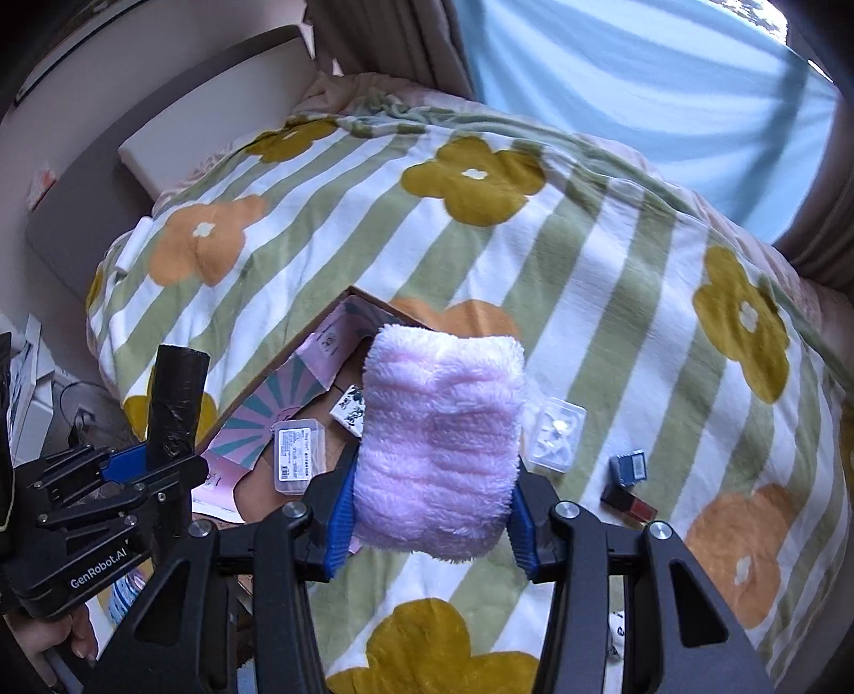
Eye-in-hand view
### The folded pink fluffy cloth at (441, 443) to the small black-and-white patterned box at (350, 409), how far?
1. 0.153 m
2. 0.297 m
2

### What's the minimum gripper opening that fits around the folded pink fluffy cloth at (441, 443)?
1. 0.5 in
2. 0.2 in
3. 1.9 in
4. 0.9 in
3

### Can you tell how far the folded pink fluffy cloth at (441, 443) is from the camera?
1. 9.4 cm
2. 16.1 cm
1

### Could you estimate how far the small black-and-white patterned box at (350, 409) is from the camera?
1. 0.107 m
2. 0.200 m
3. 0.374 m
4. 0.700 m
3

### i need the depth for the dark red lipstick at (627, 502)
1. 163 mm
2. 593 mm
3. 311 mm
3

